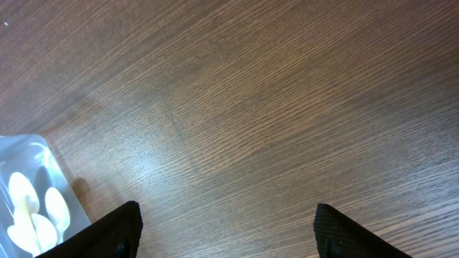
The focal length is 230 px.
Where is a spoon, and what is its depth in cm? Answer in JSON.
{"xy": [54, 201], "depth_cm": 27.5}
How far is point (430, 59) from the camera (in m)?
0.193
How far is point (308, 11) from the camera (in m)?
0.209
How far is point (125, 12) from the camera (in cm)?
24.7
